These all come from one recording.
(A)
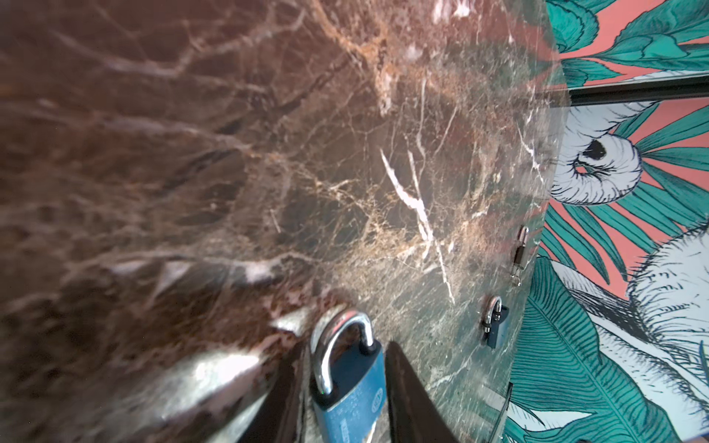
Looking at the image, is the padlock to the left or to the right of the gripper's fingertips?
Right.
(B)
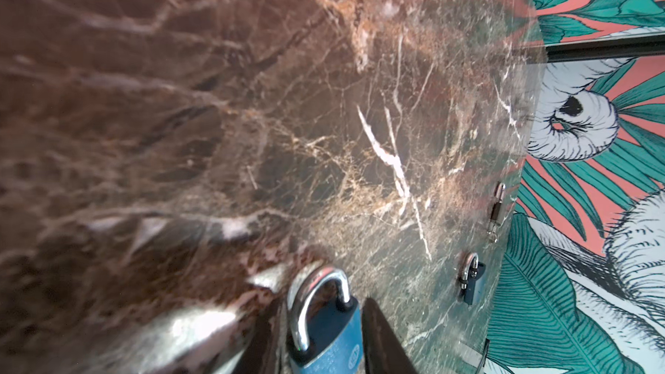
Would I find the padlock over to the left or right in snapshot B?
Right.
